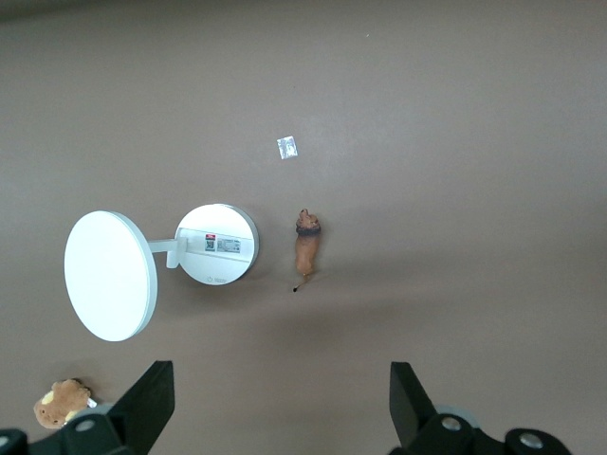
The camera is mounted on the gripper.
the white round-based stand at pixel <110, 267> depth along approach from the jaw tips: 162 millimeters
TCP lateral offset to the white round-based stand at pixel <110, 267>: left 164 millimeters
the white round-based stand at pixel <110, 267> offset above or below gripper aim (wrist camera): up 16 millimeters
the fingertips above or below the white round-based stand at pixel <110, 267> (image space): below
